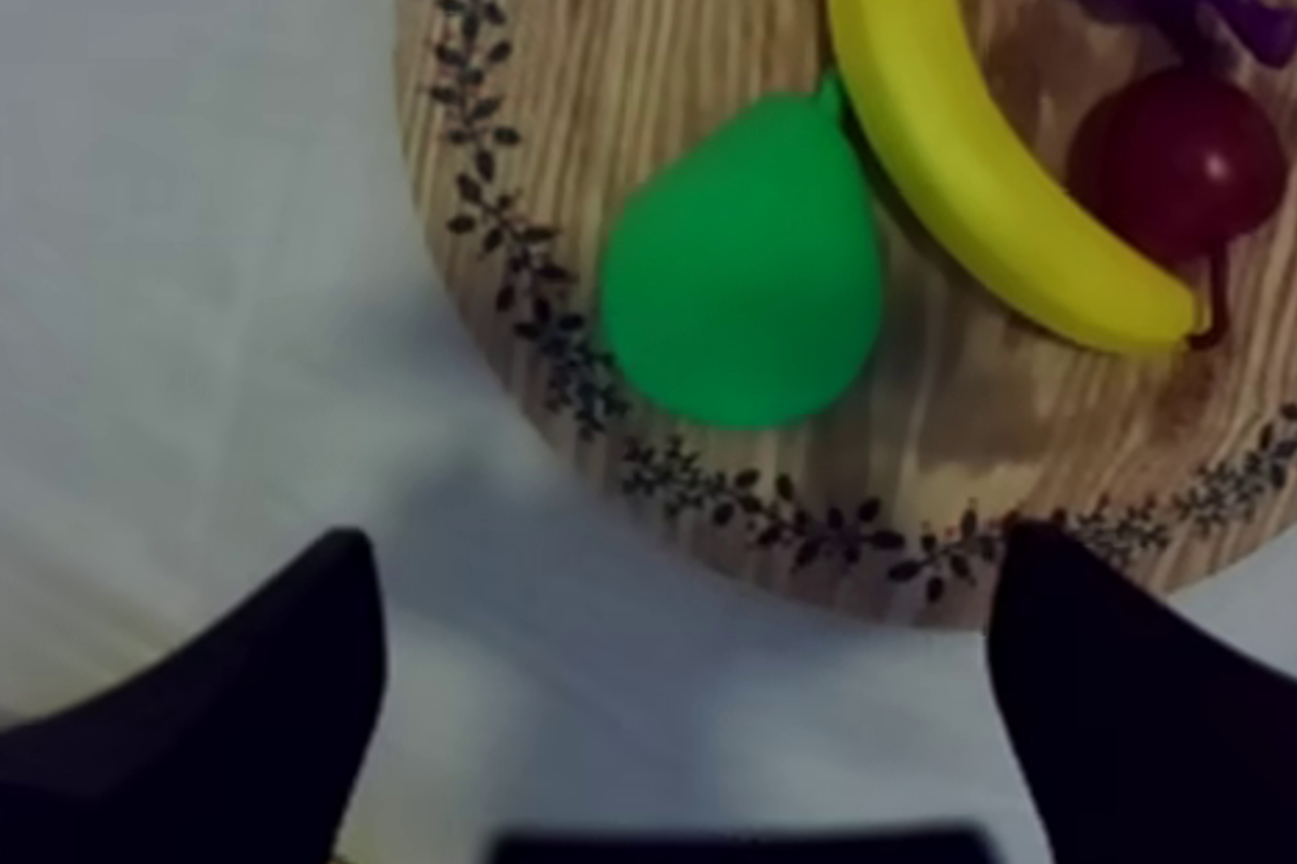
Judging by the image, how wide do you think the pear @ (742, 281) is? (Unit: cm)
about 7.0 centimetres

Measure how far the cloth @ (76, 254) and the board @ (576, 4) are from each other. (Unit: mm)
about 199 millimetres

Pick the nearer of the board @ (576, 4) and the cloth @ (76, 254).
the board

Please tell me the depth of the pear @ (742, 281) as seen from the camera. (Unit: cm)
about 24.8 centimetres

